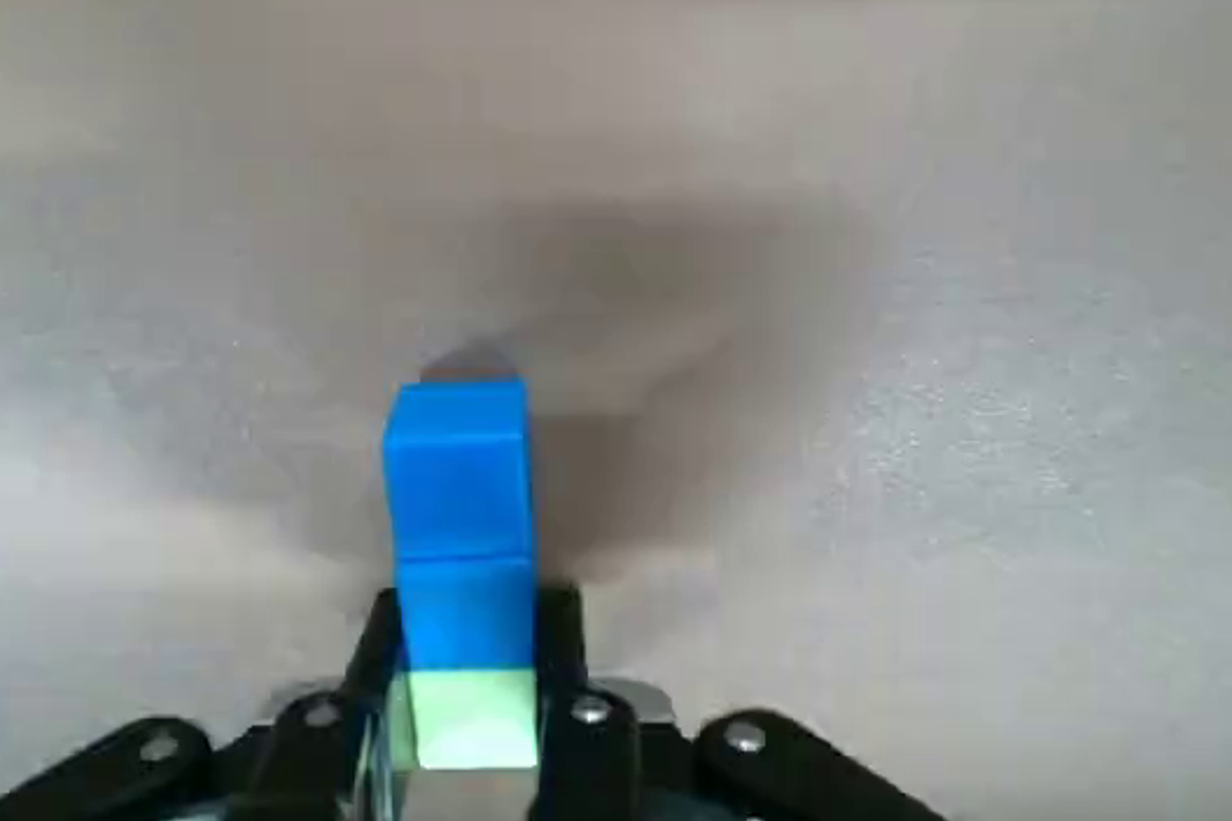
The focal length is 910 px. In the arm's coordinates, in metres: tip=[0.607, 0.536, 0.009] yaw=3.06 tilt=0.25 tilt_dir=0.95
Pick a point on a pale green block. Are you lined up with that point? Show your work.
Pale green block: pixel (477, 717)
Spot straight below the gripper: (485, 628)
Gap right in the image ~ 0.004 m
Gap up in the image ~ 0.003 m
Image right, in the arm's axes = (cos(yaw), sin(yaw)) = (cos(3.06), sin(3.06)) = (-0.997, 0.082)
Image up, in the arm's axes = (-sin(yaw), cos(yaw)) = (-0.082, -0.997)
Move = gap right * image right + gap up * image up = 0.004 * (-0.997, 0.082) + 0.003 * (-0.082, -0.997) = (-0.004, -0.003) m
Target = tip + move = (0.607, 0.536) + (-0.004, -0.003) = (0.603, 0.533) m
Distance to move = sqrt((-0.004)**2 + (-0.003)**2) = 0.005 m
Lined up (within 0.02 m)? 0.005 < 0.02, so yes
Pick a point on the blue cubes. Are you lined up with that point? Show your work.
Blue cubes: pixel (463, 497)
Spot straight below the gripper: (485, 628)
Gap right in the image ~ 0.002 m
Gap up in the image ~ 0.039 m
Image right, in the arm's axes = (cos(yaw), sin(yaw)) = (cos(3.06), sin(3.06)) = (-0.997, 0.082)
Image up, in the arm's axes = (-sin(yaw), cos(yaw)) = (-0.082, -0.997)
Move = gap right * image right + gap up * image up = 0.002 * (-0.997, 0.082) + 0.039 * (-0.082, -0.997) = (-0.005, -0.039) m
Target = tip + move = (0.607, 0.536) + (-0.005, -0.039) = (0.602, 0.497) m
Distance to move = sqrt((-0.005)**2 + (-0.039)**2) = 0.039 m
Lined up (within 0.02 m)? 0.039 >= 0.02, so no
